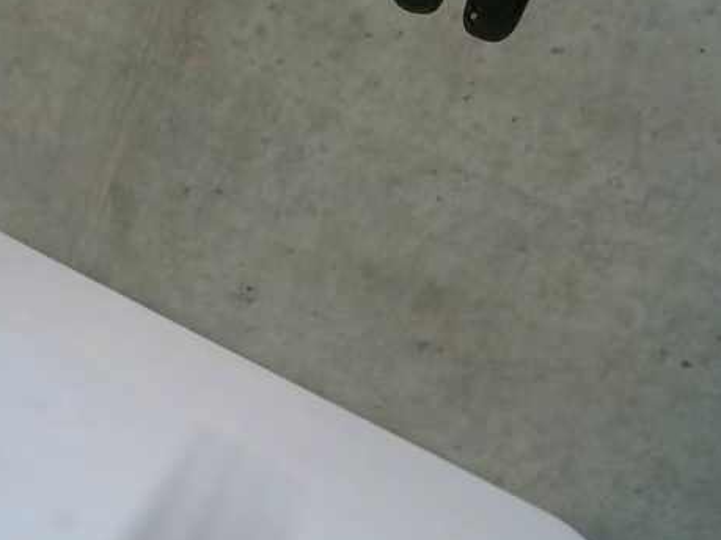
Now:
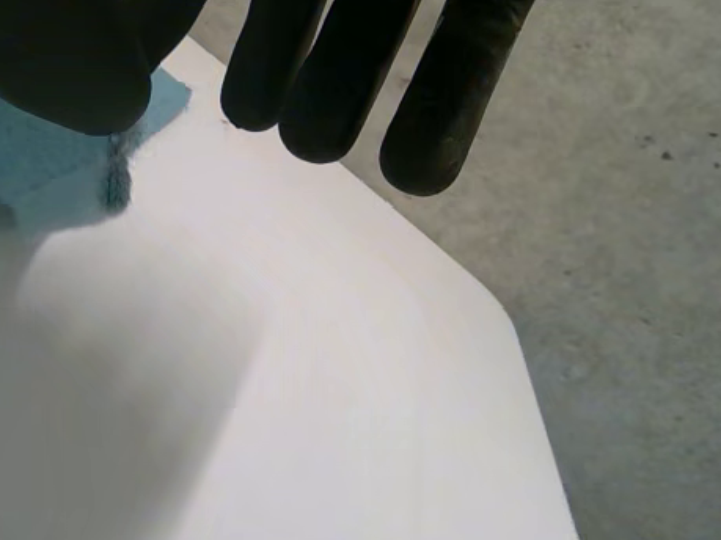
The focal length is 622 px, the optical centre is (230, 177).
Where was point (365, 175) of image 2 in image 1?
[413, 436]
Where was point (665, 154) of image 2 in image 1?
[683, 363]
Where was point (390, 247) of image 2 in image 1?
[462, 529]
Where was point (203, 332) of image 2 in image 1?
out of view
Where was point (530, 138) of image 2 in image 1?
[554, 373]
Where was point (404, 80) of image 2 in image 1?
[423, 345]
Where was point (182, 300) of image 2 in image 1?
out of view
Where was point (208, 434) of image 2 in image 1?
out of view
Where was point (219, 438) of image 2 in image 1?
out of view
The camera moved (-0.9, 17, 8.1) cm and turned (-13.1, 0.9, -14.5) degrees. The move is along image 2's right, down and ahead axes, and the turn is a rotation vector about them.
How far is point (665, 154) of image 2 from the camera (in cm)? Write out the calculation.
Same point in image 1: (683, 363)
Lens distortion: too large to triangulate
Depth by eye ~ 57.6 cm
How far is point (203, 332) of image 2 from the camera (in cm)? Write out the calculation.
Same point in image 1: out of view, so can't triangulate
Depth by eye ~ 28.1 cm
